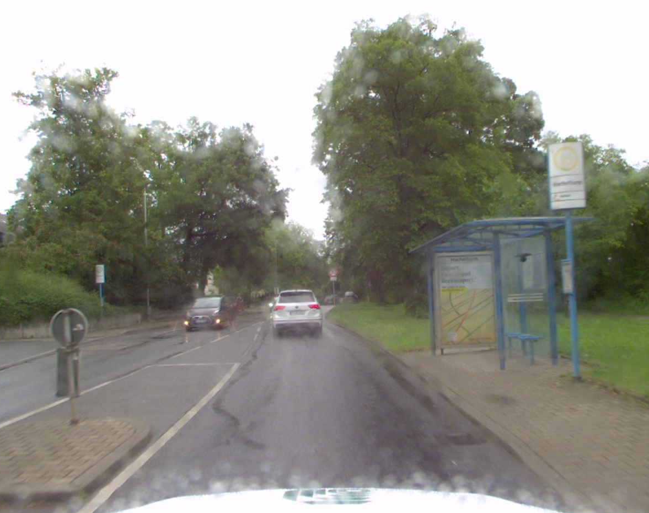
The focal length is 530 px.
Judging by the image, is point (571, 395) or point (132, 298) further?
point (132, 298)

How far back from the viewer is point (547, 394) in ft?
21.8

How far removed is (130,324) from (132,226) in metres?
5.90

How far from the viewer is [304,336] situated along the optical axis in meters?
18.1

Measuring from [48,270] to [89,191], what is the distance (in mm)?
10957

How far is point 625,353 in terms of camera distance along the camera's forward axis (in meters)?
9.07

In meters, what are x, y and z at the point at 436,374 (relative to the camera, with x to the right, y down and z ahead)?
(1.80, 1.89, 8.54)

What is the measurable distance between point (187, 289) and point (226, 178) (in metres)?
9.42

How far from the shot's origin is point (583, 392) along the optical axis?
6664mm

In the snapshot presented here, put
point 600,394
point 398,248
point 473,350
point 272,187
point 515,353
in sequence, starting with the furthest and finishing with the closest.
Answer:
point 272,187
point 398,248
point 473,350
point 515,353
point 600,394

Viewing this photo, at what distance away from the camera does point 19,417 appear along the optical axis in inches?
257

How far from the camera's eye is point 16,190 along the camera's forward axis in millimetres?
35107

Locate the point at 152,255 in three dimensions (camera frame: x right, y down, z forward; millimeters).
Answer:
(-11867, -24, 36781)

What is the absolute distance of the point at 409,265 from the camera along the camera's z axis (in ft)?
77.8

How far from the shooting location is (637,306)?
119 ft

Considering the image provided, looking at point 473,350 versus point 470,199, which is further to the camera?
point 470,199

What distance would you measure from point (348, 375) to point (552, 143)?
4914 millimetres

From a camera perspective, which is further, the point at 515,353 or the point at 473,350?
the point at 473,350

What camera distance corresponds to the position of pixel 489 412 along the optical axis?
233 inches

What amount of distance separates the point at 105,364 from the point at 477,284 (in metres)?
8.38

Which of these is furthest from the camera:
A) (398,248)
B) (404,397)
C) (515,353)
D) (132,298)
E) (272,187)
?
(272,187)

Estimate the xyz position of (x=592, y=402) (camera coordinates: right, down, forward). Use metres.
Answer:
(3.02, 1.64, 5.98)

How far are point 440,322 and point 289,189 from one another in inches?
1440
